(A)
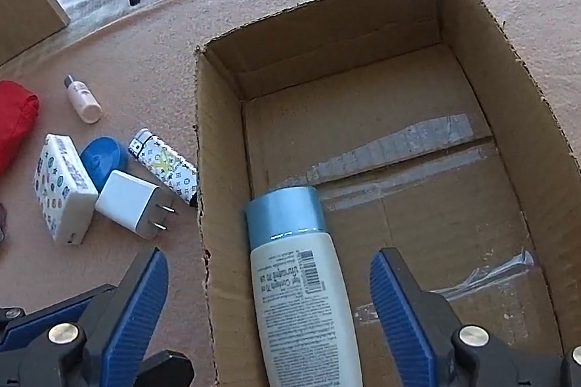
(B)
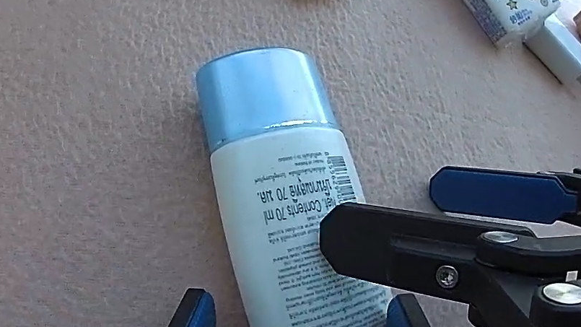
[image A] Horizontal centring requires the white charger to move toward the right.
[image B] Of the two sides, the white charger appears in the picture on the right.
